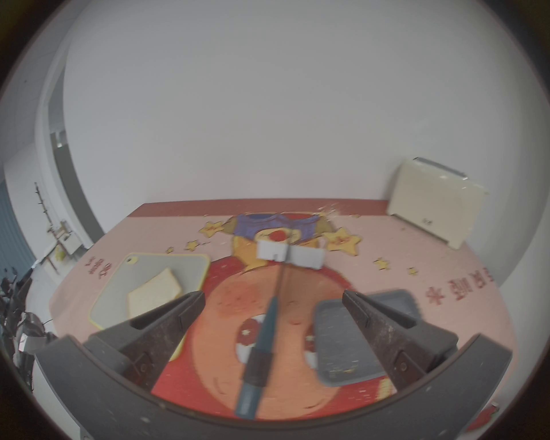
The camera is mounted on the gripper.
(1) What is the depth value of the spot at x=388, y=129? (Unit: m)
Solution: Its depth is about 0.299 m.
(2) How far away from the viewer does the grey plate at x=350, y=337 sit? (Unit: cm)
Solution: The depth is 13.9 cm.
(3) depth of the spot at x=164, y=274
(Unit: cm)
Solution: Maybe 22.0 cm.
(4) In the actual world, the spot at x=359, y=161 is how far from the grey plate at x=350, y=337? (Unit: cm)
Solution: About 40.6 cm, straight-line.
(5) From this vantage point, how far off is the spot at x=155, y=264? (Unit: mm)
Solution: About 257 mm.
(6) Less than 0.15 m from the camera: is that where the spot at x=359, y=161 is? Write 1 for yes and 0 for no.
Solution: 0
